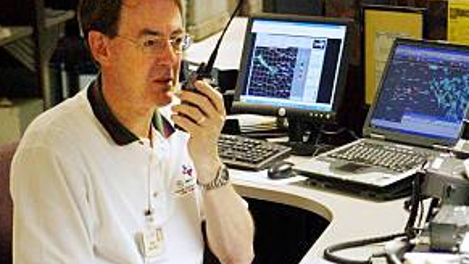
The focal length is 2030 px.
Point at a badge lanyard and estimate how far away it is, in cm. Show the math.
Position in the image: (150, 222)
Edges: (150, 132), (152, 263)
Apparent size = sqrt((152 - 150)^2 + (263 - 132)^2) = 131 px
Actual size: about 23.3 cm
Distance from the camera = focal length * actual size / apparent size = 2030 * 23.3 / 131 = 361.1 cm
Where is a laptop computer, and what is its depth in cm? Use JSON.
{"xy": [406, 118], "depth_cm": 435.4}
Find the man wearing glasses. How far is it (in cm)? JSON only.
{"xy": [124, 193], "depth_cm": 357.3}
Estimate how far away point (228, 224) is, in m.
3.743
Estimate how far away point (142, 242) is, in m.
3.610
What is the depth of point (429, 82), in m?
4.288
